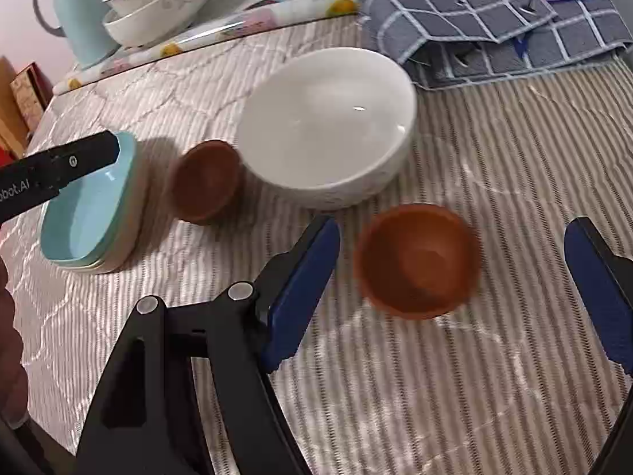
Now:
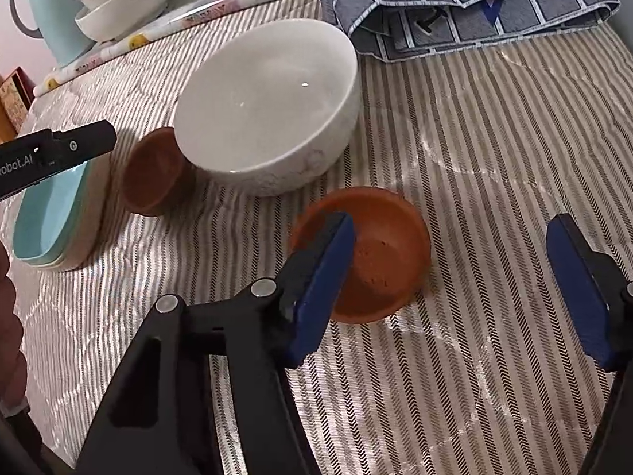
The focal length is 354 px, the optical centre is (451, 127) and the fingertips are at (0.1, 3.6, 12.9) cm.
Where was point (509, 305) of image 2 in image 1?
[541, 305]
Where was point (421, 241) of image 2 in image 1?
[466, 251]
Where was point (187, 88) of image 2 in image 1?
[230, 102]
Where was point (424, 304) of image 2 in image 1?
[470, 305]
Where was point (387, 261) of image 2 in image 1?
[437, 268]
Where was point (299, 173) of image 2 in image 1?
[364, 191]
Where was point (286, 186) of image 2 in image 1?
[347, 202]
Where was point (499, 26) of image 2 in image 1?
[527, 60]
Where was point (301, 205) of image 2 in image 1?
[356, 219]
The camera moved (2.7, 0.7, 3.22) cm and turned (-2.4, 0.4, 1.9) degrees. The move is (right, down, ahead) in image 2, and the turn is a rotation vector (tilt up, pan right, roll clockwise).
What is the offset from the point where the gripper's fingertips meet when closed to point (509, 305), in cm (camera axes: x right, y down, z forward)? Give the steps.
In image 1: (541, 305)
Lens distortion: too large to triangulate
Depth by eye ≈ 16.4 cm
Right of the camera ≈ 3.0 cm
Down from the camera ≈ 9.2 cm
Offset = (right, down, depth) - fingertips = (3.0, 9.2, 16.4) - (0.1, 3.6, 12.9) = (2.9, 5.6, 3.5) cm
Between the fingers? no
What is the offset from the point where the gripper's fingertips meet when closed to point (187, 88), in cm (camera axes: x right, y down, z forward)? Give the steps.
In image 1: (230, 102)
Lens distortion: too large to triangulate
Depth by eye ≈ 18.0 cm
Right of the camera ≈ -17.0 cm
Down from the camera ≈ -2.5 cm
Offset = (right, down, depth) - fingertips = (-17.0, -2.5, 18.0) - (0.1, 3.6, 12.9) = (-17.1, -6.1, 5.1) cm
Between the fingers? no
